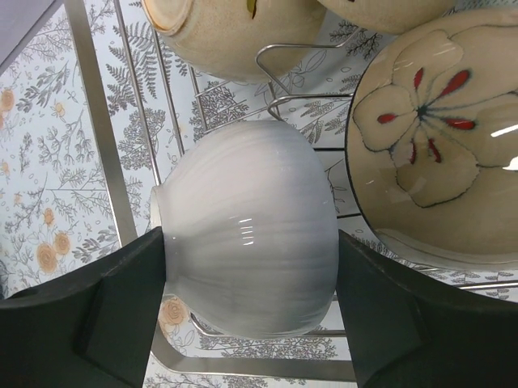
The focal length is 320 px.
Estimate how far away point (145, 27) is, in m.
0.30
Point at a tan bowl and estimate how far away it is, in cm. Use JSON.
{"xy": [235, 33], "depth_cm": 15.5}
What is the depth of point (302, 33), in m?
0.16
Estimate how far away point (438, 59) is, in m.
0.10
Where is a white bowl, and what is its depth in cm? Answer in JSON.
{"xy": [252, 230], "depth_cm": 12.3}
